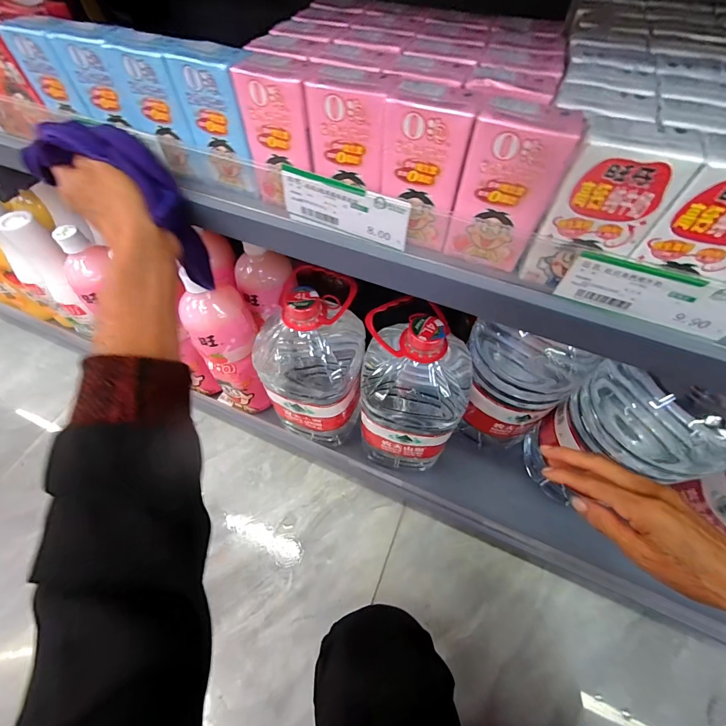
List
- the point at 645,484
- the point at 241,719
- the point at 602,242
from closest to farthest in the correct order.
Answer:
the point at 602,242
the point at 645,484
the point at 241,719

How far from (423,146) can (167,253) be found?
0.686 feet

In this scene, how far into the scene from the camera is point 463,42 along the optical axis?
0.233 meters

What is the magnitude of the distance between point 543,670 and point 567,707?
0.054 metres

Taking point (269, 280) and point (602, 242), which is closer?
point (602, 242)

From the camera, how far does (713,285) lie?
0.180 m

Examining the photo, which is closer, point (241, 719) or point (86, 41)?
point (86, 41)

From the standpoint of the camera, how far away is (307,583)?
61.2 centimetres

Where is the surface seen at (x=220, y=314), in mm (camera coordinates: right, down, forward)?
(-188, -64, 448)

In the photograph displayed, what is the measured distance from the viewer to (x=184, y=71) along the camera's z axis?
222mm

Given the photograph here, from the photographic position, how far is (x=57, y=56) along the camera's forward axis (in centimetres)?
24.9

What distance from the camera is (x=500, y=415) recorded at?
18.87 inches

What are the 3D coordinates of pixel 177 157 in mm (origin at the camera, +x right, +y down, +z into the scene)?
(-149, -166, 273)

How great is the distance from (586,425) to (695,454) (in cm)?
10.4

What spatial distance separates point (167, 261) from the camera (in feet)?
0.884

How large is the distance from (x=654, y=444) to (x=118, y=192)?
55.4cm

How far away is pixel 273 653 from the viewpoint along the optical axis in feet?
1.868

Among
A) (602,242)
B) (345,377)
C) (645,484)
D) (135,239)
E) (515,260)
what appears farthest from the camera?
(345,377)

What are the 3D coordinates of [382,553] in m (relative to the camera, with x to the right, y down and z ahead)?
(0.037, 0.365, 0.648)

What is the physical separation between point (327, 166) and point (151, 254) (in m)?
0.149

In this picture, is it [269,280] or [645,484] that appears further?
[269,280]

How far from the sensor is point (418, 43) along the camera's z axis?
0.235 metres

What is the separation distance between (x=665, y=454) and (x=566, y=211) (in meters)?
0.328
